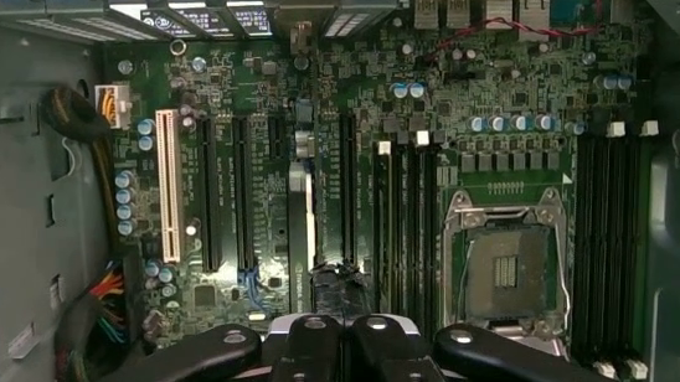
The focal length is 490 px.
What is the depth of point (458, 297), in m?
0.296
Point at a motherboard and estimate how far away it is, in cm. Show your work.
Position in the image: (406, 154)
Endpoints: (115, 159), (632, 179)
Apparent size = √((632 − 115)² + (179 − 159)²) = 517 px
Physical size ≈ 30.7 cm
Depth = focal length × physical size ÷ apparent size = 490 × 30.7 ÷ 517 = 29.1 cm
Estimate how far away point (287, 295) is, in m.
0.292
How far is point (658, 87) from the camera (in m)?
0.286
